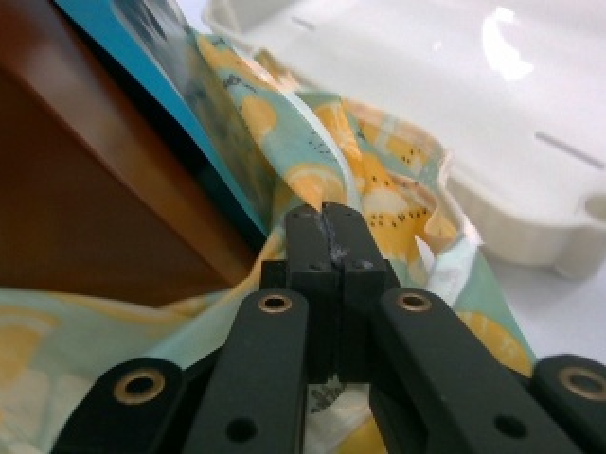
What is the true 3D distance from pixel (381, 91) to pixel (536, 129)? I need it in m. Roughly is fine. Just the number.

0.09

What is the true 3D distance from pixel (559, 133) to pixel (353, 373)? I need it in m. Roughly is fine. Just the number.

0.19

What is the true 3D distance from pixel (538, 140) to pixel (502, 31)? I need it in m. Roughly is fine. Just the number.

0.10

Please report the distance between the lens and pixel (536, 129). I need it in m. Roughly is fine. Just the number.

0.21

